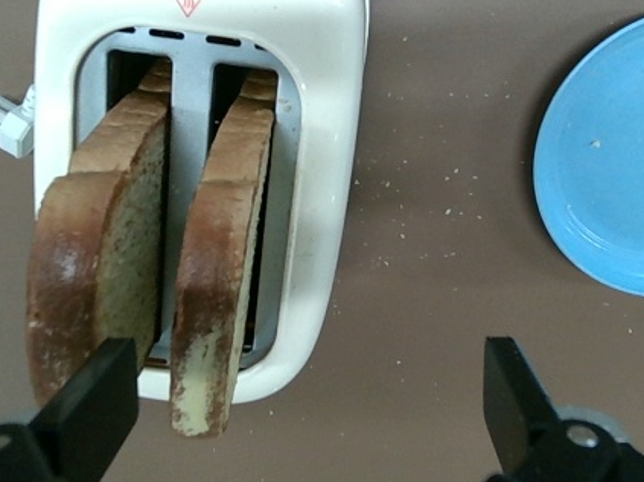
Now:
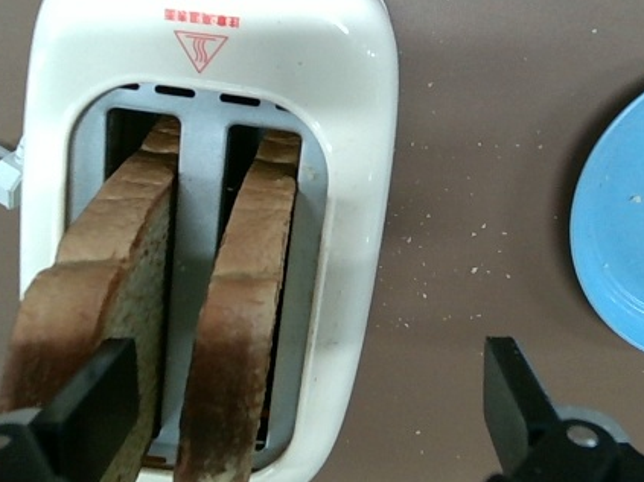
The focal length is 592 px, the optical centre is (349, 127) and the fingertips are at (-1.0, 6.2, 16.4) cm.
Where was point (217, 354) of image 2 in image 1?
[203, 238]
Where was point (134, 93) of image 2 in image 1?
[131, 36]
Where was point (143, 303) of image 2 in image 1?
[143, 216]
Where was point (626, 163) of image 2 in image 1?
[586, 111]
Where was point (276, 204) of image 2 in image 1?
[255, 129]
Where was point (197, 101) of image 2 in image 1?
[186, 42]
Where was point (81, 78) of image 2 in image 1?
[84, 23]
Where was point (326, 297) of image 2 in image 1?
[302, 213]
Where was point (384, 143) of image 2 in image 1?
[352, 77]
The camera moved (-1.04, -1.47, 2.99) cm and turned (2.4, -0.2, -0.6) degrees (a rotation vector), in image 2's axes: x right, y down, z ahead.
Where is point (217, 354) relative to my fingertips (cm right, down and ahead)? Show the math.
In image 1: (203, 238)
Lens distortion: small
Without the rotation = (203, 238) rotated by (-2.4, 0.2, 0.6) degrees = (203, 262)
Disparity in y = 262 - 354 = -92 px
Pixels from centre = 262 - 127 = 135 px
Depth = (focal length * move down - pixels from centre * move ahead) / disparity = (592 * (-1.47) - 135 * 2.99) / (-92) = (-870.24 - 403.65) / (-92) = -1273.89 / (-92) = 13.8 cm
Right of the camera = (x - centre x) * depth / focal length = (217 - 349) * 13.8 / 592 = -3.1 cm
Down from the camera = (y - centre y) * depth / focal length = (354 - 127) * 13.8 / 592 = 5.3 cm
Offset = (right, down, depth) - fingertips = (-3.1, 5.3, 13.8) - (-1.0, 6.2, 16.4) = (-2.1, -0.9, -2.6) cm
Between the fingers? maybe
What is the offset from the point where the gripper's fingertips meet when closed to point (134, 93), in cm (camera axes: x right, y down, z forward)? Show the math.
In image 1: (131, 36)
Lens distortion: small
Without the rotation = (131, 36) rotated by (-2.4, 0.2, 0.6) degrees = (135, 59)
Disparity in y = 59 - 93 = -34 px
Pixels from centre = 59 - 127 = -68 px
Depth = (focal length * move down - pixels from centre * move ahead) / disparity = (592 * (-1.47) - (-68) * 2.99) / (-34) = (-870.24 - (-203.32)) / (-34) = -666.92 / (-34) = 19.6 cm
Right of the camera = (x - centre x) * depth / focal length = (134 - 349) * 19.6 / 592 = -7.1 cm
Down from the camera = (y - centre y) * depth / focal length = (93 - 127) * 19.6 / 592 = -1.1 cm
Offset = (right, down, depth) - fingertips = (-7.1, -1.1, 19.6) - (-1.0, 6.2, 16.4) = (-6.1, -7.3, 3.2) cm
Between the fingers? no
